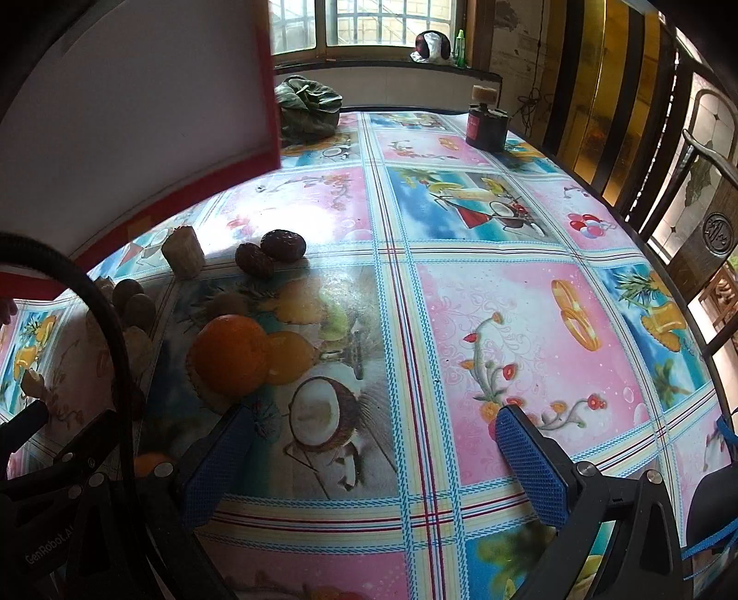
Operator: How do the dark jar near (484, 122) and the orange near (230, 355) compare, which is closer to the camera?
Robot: the orange
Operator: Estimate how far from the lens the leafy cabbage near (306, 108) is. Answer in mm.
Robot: 287 mm
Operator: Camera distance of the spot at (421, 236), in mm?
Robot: 181 mm
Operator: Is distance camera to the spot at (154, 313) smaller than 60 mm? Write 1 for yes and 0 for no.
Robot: 0
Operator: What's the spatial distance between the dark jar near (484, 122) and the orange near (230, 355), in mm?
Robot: 386 mm
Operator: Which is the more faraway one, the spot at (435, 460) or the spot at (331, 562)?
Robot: the spot at (435, 460)
